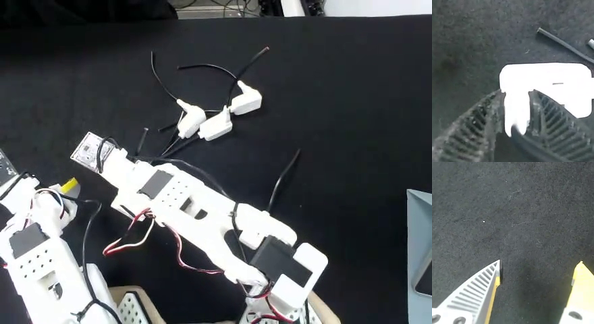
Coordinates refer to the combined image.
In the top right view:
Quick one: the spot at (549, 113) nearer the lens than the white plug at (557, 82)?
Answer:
yes
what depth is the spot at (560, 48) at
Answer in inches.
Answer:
6.1 in
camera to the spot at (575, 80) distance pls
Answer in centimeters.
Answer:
13.9 cm
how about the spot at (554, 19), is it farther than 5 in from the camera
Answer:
yes
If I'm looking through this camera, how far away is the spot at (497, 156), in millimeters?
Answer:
163 mm
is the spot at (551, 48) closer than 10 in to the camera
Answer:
yes
